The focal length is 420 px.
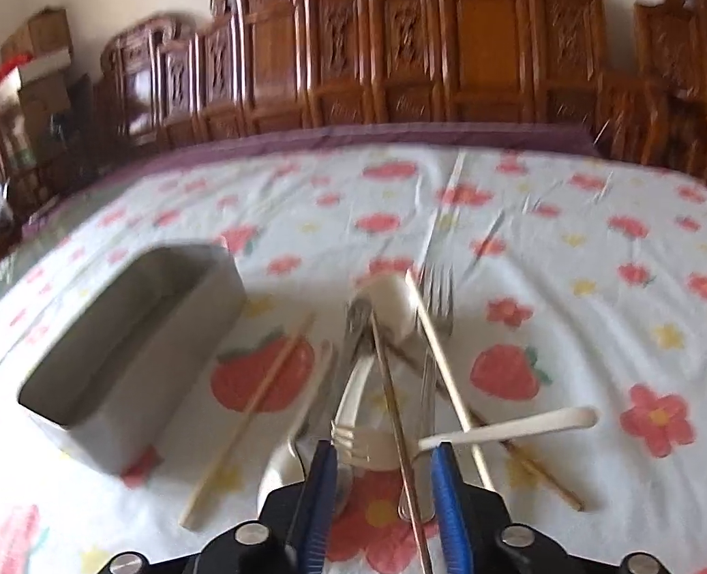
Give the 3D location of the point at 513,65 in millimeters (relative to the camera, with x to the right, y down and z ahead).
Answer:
(439, -661, 1038)

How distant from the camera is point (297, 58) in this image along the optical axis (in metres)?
1.26

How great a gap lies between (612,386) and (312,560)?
236 millimetres

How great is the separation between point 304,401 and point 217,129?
1.47 meters

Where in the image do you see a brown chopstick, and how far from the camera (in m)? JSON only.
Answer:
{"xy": [401, 438], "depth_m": 0.219}

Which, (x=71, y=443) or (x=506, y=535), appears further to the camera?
(x=71, y=443)

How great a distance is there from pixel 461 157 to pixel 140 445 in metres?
0.55

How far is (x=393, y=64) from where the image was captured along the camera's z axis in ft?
3.83

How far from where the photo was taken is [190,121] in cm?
149.8

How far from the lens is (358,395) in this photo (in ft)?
0.76

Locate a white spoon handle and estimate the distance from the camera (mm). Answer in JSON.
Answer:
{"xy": [510, 428], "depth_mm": 203}

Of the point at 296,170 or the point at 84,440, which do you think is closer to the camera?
the point at 84,440

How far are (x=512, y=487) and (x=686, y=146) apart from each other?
83.1 centimetres

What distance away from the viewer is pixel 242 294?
35.8 cm

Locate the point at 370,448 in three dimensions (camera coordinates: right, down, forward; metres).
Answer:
(0.008, 0.085, 0.210)

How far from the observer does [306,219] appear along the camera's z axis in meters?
0.49

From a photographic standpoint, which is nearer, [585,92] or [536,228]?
[536,228]

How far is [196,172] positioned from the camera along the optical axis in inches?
30.50

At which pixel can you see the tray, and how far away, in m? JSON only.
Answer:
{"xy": [148, 384], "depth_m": 0.251}

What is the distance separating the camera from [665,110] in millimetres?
507
